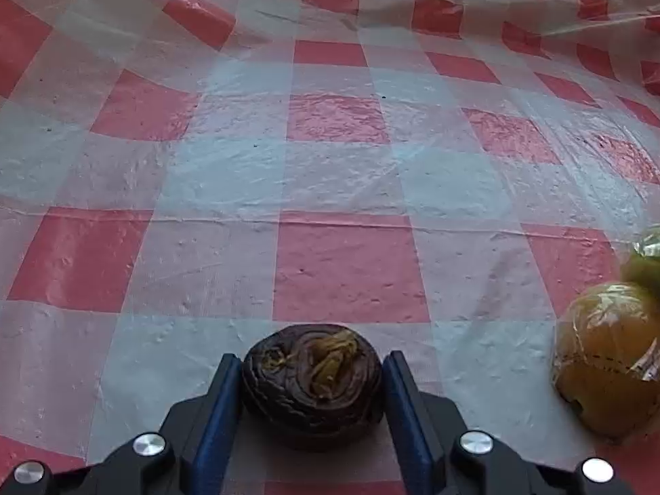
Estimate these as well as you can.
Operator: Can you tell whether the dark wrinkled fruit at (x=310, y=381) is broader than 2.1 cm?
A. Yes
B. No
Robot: A
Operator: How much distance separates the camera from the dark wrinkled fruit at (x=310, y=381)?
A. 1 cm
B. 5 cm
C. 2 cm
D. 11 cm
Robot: D
